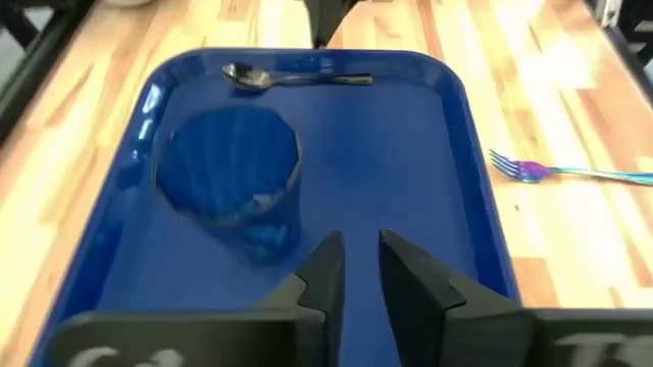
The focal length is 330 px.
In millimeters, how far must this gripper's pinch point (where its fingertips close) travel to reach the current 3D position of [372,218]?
199

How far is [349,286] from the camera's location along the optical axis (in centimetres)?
27.5

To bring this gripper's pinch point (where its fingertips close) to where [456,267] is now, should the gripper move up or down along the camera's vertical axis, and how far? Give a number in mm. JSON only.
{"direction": "down", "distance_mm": 51}

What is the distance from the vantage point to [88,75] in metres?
0.393

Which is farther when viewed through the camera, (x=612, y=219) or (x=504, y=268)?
(x=612, y=219)

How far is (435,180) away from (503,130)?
0.362 ft

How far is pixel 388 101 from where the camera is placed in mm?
379

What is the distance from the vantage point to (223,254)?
0.939 feet

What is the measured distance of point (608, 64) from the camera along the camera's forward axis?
16.72 inches

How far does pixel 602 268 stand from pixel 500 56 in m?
0.280

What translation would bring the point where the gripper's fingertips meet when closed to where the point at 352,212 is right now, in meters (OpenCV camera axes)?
(0.011, 0.005, 0.200)

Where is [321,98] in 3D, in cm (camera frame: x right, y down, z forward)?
(-0.9, -10.1, 38.0)

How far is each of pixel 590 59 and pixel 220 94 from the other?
474mm

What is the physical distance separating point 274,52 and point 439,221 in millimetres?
263

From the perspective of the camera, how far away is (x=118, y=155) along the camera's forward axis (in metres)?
0.310

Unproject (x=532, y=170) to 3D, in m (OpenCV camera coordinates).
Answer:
(0.208, -0.016, 0.337)

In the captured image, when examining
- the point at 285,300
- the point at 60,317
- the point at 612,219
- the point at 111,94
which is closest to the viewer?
the point at 285,300

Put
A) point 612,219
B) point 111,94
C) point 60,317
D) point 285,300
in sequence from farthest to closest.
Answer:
1. point 111,94
2. point 612,219
3. point 60,317
4. point 285,300

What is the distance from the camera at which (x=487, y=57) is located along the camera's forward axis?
1.394 ft

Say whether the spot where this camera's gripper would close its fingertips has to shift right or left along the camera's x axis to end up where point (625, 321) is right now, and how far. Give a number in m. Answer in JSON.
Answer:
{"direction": "right", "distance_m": 0.022}

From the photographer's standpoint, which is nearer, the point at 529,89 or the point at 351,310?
the point at 351,310

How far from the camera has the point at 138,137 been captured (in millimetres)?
329

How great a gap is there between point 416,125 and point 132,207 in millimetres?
298

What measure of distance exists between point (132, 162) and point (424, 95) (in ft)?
1.054

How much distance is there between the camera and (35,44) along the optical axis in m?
0.395

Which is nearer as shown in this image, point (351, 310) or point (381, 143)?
point (351, 310)

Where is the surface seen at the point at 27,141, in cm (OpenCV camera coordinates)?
(-31.7, -4.8, 34.3)
